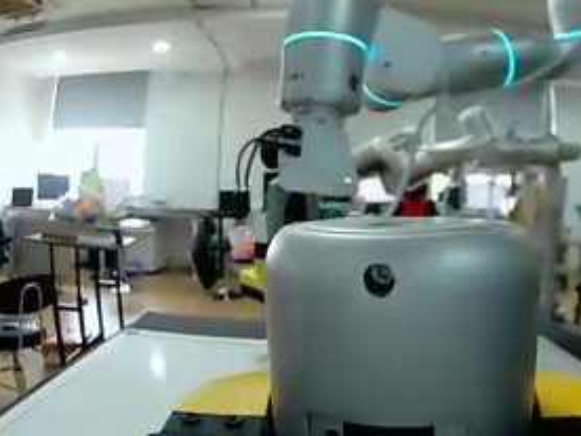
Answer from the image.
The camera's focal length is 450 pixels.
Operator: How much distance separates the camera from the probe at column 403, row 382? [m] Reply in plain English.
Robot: The probe at column 403, row 382 appears at a camera distance of 0.066 metres.
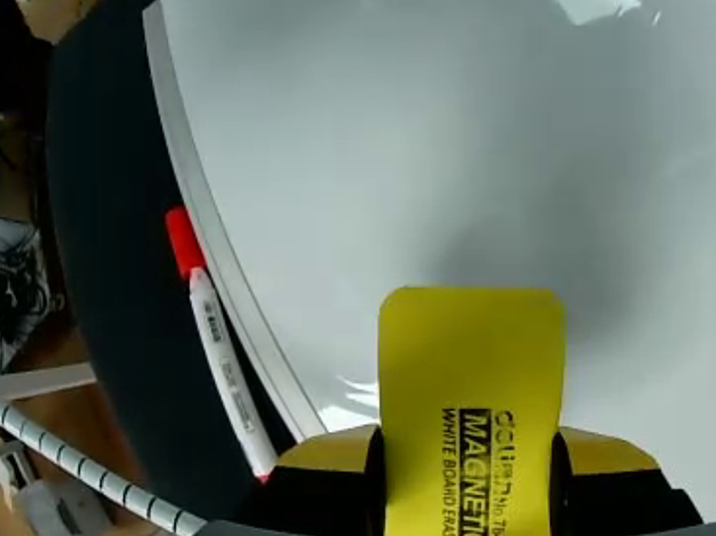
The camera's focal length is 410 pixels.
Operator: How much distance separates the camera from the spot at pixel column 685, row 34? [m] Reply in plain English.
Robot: The spot at pixel column 685, row 34 appears at a camera distance of 0.157 metres.
